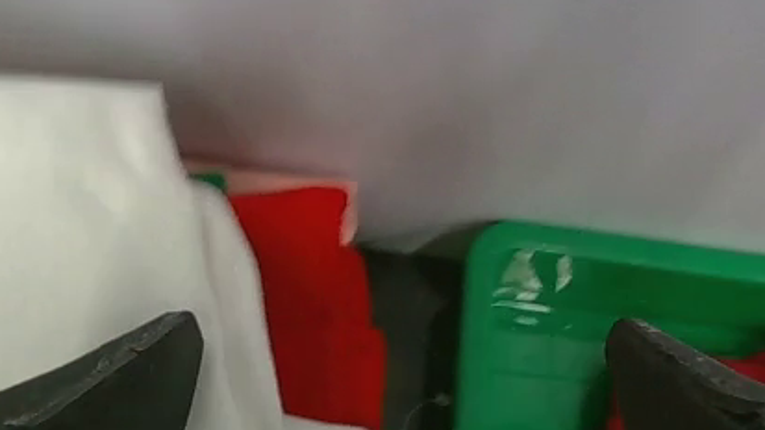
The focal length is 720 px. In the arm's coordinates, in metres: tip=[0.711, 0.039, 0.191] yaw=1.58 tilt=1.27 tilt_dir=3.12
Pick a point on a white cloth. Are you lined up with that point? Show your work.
White cloth: at (8, 221)
Spot straight below the gripper: (380, 403)
Offset right in the picture ≈ -0.089 m
Offset up in the picture ≈ 0.028 m
Picture right, in the arm's axes = (cos(yaw), sin(yaw)) = (cos(1.58), sin(1.58)) = (-0.009, 1.000)
Picture up, in the arm's axes = (-sin(yaw), cos(yaw)) = (-1.000, -0.009)
Move = offset right · picture right + offset up · picture up = -0.089 · (-0.009, 1.000) + 0.028 · (-1.000, -0.009) = (-0.027, -0.089) m
New position = tip + move = (0.711, 0.039) + (-0.027, -0.089) = (0.684, -0.050) m
Length of the move = √((-0.027)² + (-0.089)²) = 0.093 m
Lined up (within 0.02 m)? 0.093 ≥ 0.02, so no
